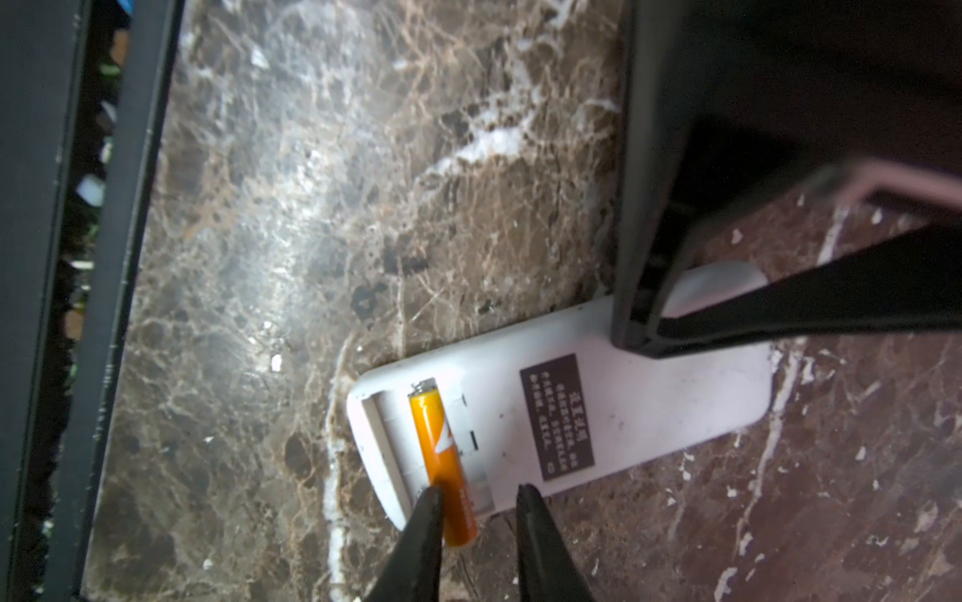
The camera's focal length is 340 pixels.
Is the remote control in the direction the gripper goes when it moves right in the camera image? yes
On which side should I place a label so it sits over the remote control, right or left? right
